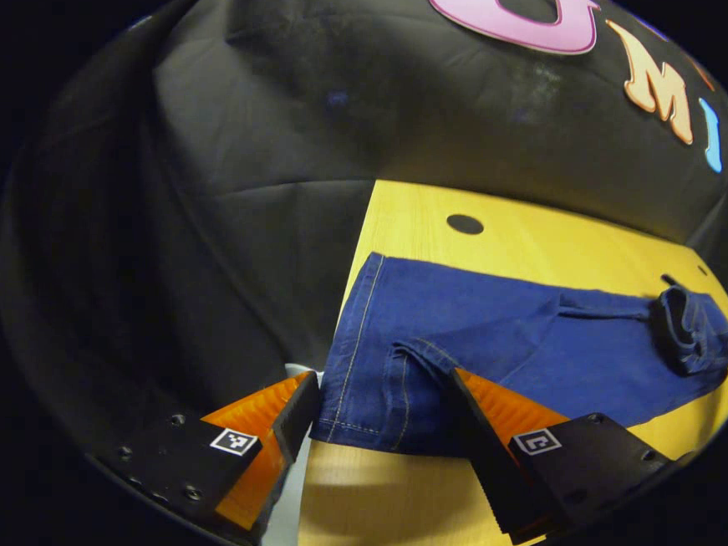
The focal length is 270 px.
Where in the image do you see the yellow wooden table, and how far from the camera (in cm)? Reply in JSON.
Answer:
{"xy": [520, 242], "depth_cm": 32.8}

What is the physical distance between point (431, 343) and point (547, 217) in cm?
37.8

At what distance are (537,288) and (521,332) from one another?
0.235 feet

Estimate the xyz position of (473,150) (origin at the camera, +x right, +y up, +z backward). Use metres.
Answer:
(0.167, 0.216, -0.350)

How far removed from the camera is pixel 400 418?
139 millimetres

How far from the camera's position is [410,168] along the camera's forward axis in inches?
15.40

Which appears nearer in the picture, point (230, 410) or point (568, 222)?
point (230, 410)

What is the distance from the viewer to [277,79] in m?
0.27

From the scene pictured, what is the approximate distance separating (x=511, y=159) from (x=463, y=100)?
0.445 ft

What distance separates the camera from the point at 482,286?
242 mm

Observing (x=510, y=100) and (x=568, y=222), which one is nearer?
(x=510, y=100)

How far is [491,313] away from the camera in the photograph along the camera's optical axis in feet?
0.71

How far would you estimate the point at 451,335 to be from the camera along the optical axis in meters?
0.20

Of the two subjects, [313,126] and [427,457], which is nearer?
[427,457]

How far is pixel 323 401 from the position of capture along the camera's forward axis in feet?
0.48

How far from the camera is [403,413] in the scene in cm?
14.2

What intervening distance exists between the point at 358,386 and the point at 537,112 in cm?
46.2

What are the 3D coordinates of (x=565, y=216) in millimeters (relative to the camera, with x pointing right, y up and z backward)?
(383, 121, -395)
